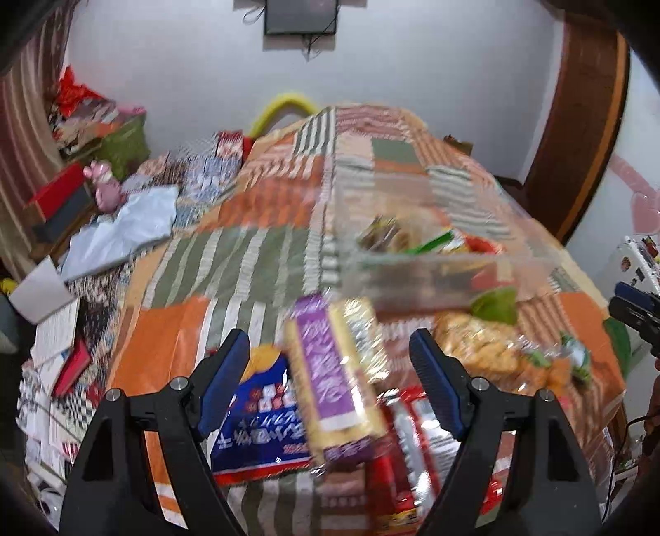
- If I'm looking through this camera, how far away is the cracker bag near (483, 351)? Give it in millimeters. Number only.
= 165
- i need the depth for the red pack near (404, 445)
Give it in millimeters. Number only.
= 120
- Quick one: the blue bag near (260, 425) or the surface at (141, 184), which is farther out from the camera?
= surface at (141, 184)
